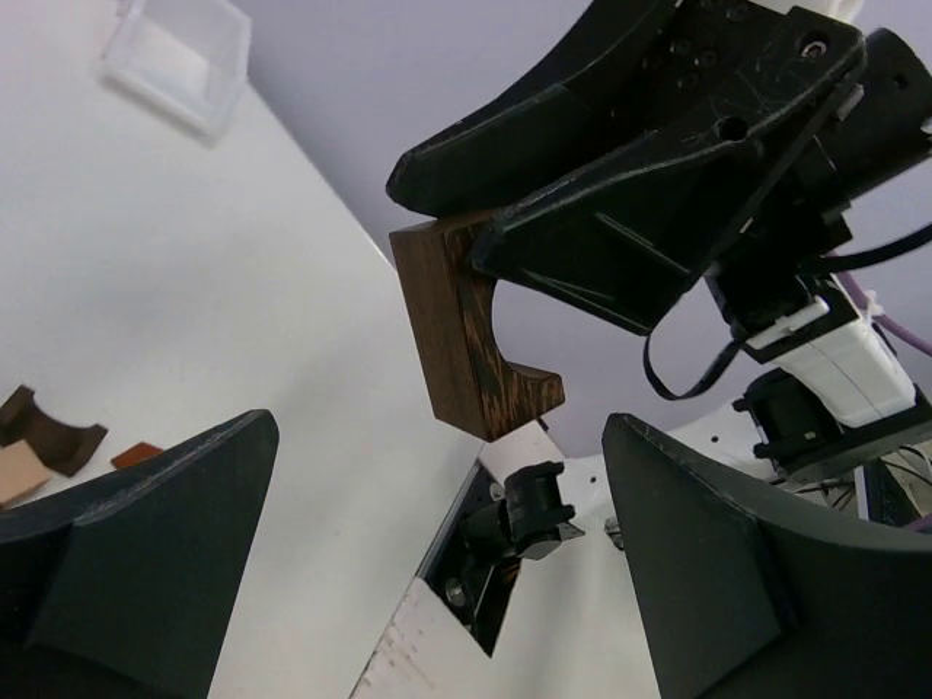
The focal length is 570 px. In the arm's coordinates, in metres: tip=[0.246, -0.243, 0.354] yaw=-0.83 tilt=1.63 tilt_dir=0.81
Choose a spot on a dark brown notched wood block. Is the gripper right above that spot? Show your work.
Dark brown notched wood block: at (487, 396)
Where the gripper would land: (12, 680)
Offset right in the image ≈ 0.006 m
Offset up in the image ≈ 0.007 m
Image right, in the arm's axes = (cos(yaw), sin(yaw)) = (cos(-0.83), sin(-0.83)) = (0.675, -0.738)
Image up, in the arm's axes = (-sin(yaw), cos(yaw)) = (0.738, 0.675)
Move = offset right * image right + offset up * image up = 0.006 * (0.675, -0.738) + 0.007 * (0.738, 0.675) = (0.009, 0.000) m
New position = tip + move = (0.246, -0.243) + (0.009, 0.000) = (0.255, -0.243) m
Distance to move = sqrt(0.009^2 + 0.000^2) = 0.009 m
Lined up (within 0.02 m)? 0.009 < 0.02, so yes
